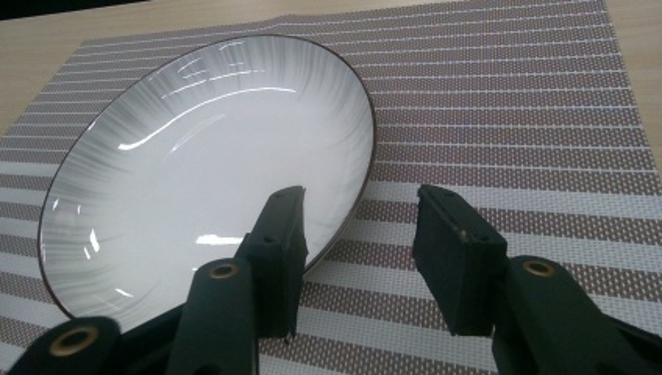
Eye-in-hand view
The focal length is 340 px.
Query: What's the length of the vector from the point at [367, 355] to the point at [74, 266] (cm)?
Result: ~14.9 centimeters
Query: Guess how far the point at [629, 191] is from the lens. Give it in cm.
Result: ~14.8 centimeters
Query: From where the camera is, is the point at [245, 174] the more distant one compared to the point at [367, 355]?
Result: Yes
Query: From the camera, how far is the point at [447, 263] (cm)?
Result: ~8.0 centimeters
Query: How far does the point at [36, 80] sit from the point at [478, 105] (cm)?
Result: ~40.1 centimeters
Query: The point at [74, 266] or the point at [36, 80], farther from camera?
Result: The point at [36, 80]
Query: Depth of the point at [478, 105] from the viewer (cm)?
Result: ~19.0 centimeters
